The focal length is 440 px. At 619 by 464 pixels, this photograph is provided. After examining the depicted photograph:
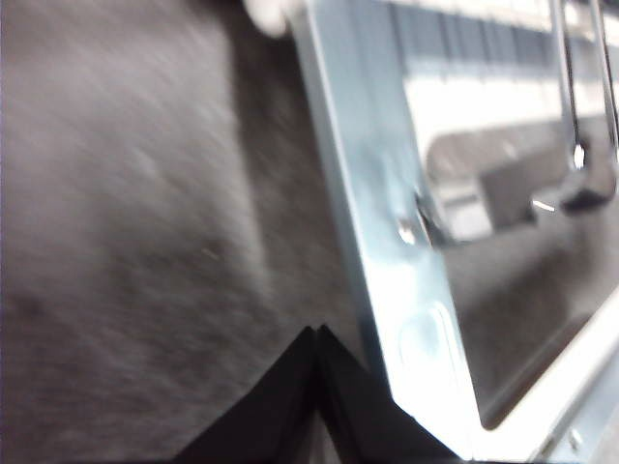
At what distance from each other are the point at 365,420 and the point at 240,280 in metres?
0.058

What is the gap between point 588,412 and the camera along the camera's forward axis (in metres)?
0.189

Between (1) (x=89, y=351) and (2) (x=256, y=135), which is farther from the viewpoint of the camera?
(2) (x=256, y=135)

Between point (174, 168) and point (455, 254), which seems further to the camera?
point (455, 254)

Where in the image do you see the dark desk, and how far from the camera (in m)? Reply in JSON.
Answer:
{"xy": [127, 243], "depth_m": 0.103}

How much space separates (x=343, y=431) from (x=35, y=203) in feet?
0.250

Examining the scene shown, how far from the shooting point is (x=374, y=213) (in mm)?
121

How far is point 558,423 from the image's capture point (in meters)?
0.178

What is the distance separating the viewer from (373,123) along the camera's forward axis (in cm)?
12.3

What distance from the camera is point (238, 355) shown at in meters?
0.119

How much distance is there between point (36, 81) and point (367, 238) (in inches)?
3.32

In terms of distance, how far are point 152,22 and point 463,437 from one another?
0.484 feet

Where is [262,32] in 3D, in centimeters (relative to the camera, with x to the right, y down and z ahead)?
(-1.6, -6.1, 13.3)

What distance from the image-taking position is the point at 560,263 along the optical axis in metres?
0.258

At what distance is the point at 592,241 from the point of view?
0.961 feet

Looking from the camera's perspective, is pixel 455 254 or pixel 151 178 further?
pixel 455 254

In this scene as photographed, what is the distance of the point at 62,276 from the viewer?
0.306 feet

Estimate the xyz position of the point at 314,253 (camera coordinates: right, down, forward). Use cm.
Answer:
(-0.1, 0.7, 14.0)
